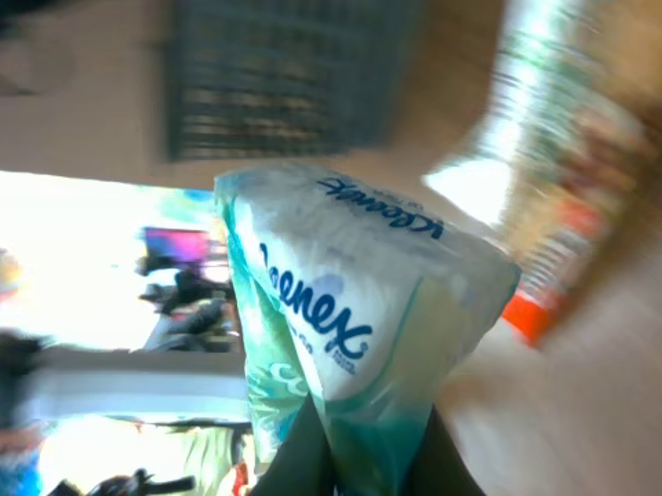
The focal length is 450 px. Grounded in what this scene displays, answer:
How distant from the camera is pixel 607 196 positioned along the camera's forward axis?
9.57 inches

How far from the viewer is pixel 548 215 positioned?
9.67 inches

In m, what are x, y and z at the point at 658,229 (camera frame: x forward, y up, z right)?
(0.219, 0.010, 0.171)

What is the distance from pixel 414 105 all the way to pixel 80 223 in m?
2.604

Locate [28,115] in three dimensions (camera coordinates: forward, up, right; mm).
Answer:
(580, 165, -372)

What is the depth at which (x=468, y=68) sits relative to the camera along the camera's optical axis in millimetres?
393

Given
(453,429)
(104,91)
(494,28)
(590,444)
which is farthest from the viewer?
(104,91)

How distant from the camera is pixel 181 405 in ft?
1.454

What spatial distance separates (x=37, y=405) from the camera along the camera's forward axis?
405 millimetres

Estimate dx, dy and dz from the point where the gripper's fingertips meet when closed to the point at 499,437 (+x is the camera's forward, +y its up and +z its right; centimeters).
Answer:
(24.5, -11.4, 12.5)

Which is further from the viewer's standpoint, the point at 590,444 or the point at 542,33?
the point at 590,444

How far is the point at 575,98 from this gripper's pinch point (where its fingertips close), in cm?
20.4

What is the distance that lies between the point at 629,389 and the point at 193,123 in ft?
1.646

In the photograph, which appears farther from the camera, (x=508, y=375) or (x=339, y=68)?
(x=339, y=68)

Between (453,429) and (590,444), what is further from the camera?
(453,429)

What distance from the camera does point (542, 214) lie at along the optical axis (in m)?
0.247

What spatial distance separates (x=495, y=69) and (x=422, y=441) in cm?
35.6

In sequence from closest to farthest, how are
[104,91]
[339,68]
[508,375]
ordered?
[508,375] < [339,68] < [104,91]

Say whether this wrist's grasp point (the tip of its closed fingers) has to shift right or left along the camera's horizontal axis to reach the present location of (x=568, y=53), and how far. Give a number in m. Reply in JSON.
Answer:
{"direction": "right", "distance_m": 0.113}

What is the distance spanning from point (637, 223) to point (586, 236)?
0.029 meters

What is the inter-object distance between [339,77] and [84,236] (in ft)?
8.331

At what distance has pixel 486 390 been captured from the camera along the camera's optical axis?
359 mm

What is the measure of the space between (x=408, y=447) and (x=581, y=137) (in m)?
0.211

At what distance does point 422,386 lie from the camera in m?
0.075

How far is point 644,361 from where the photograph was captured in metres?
0.225

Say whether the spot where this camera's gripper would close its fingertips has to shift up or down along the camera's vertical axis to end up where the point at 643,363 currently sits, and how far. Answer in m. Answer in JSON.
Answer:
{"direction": "down", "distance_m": 0.027}

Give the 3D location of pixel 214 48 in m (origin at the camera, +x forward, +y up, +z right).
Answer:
(0.488, 0.214, -0.123)
